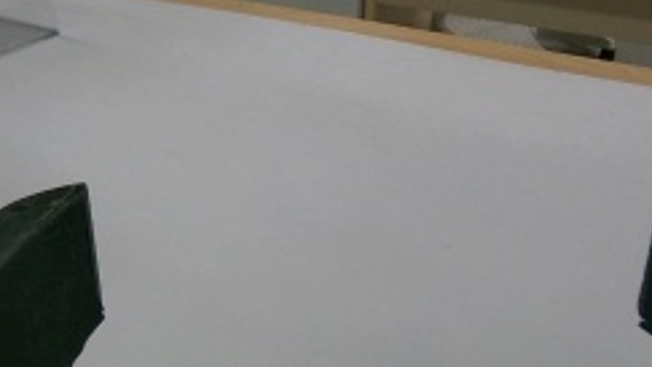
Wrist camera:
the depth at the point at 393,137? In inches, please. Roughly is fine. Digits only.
13
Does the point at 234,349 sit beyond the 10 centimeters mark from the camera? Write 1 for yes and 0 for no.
1
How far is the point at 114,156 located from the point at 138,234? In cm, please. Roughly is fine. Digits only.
7
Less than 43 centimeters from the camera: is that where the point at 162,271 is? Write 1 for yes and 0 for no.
1
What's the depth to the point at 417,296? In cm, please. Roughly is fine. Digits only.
22
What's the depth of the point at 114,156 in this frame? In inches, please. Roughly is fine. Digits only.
12
